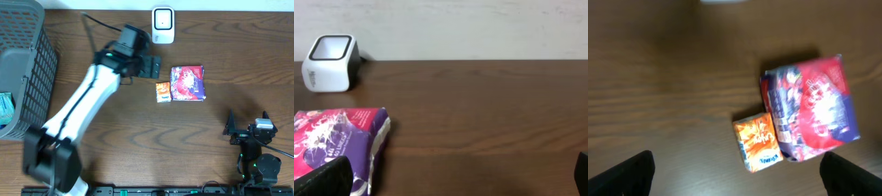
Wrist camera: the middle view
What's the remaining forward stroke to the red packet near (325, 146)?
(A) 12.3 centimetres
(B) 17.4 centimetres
(A)

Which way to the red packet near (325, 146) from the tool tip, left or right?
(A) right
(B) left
(B)

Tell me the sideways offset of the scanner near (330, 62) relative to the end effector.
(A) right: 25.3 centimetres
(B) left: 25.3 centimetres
(B)

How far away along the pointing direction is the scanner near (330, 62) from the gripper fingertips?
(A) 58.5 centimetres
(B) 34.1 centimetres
(B)

